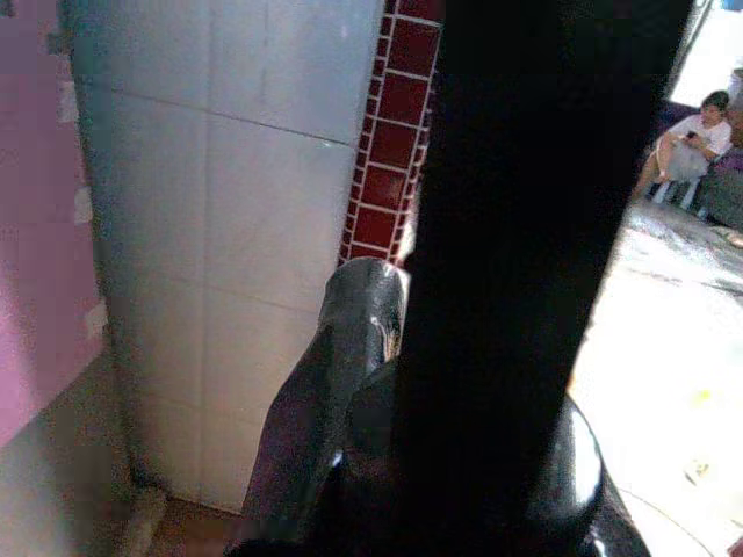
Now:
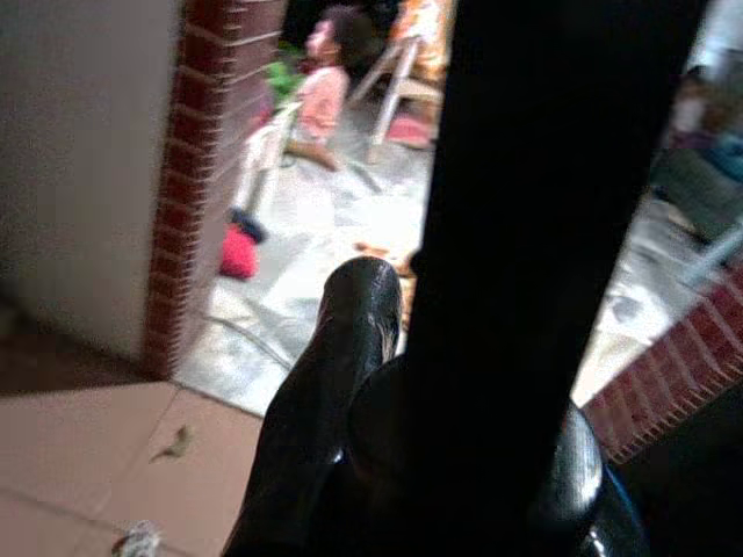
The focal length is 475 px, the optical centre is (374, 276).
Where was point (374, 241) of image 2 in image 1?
hidden
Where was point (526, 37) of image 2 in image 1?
on the gripper
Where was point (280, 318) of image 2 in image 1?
hidden
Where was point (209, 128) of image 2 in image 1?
hidden
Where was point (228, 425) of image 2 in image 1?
out of view
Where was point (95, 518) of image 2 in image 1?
out of view
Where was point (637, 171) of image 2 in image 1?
on the gripper
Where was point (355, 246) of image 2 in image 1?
hidden
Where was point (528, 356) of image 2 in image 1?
on the gripper
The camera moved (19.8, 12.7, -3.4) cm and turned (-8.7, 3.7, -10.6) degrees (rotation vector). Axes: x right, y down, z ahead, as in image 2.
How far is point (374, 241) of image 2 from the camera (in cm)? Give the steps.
Match in image 1: hidden, so can't triangulate
Estimated depth ~ 160.9 cm
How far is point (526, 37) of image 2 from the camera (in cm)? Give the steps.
Match in image 1: it moves with the camera, so can't triangulate
Estimated depth ~ 3.2 cm
